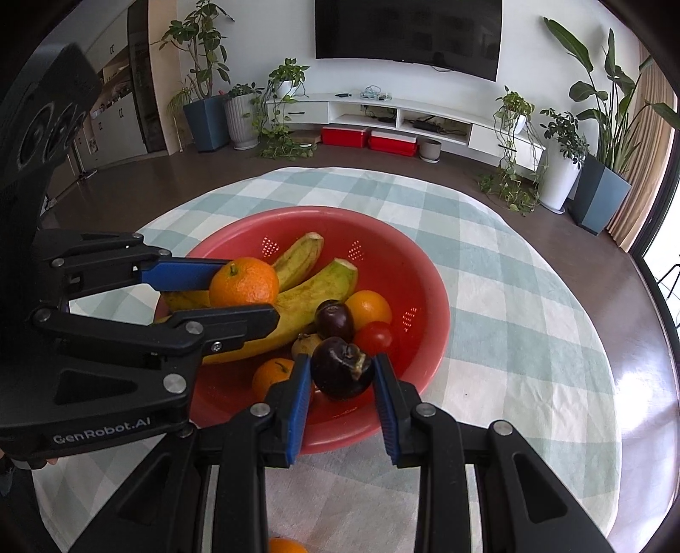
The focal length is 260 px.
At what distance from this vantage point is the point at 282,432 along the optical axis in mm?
72

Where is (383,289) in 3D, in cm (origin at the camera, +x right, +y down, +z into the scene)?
(3.3, -0.5, 20.6)

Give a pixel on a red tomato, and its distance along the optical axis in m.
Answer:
[374,337], 0.154 m

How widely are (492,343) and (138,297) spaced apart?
0.35m

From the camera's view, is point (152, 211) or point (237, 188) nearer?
point (237, 188)

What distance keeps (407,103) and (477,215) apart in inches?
66.52

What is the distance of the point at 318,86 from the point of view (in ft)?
5.26

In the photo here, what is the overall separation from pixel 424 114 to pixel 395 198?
1.76 metres

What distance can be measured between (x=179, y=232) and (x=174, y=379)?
11.98 inches

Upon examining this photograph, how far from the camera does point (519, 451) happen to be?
52 millimetres

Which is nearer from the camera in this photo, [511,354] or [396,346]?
[396,346]

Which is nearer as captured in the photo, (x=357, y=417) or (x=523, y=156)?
(x=357, y=417)

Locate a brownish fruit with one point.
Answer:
[307,343]

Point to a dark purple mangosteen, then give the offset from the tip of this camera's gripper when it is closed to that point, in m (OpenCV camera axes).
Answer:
[342,368], offset (0.000, -0.005, -0.020)

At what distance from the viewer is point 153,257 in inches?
4.36

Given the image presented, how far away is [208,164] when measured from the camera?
1.75 meters

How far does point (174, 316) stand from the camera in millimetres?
84

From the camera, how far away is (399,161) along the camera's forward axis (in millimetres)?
1638

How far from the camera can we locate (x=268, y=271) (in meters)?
0.13

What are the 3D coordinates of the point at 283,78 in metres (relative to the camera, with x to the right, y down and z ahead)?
(-0.428, -1.606, 1.409)
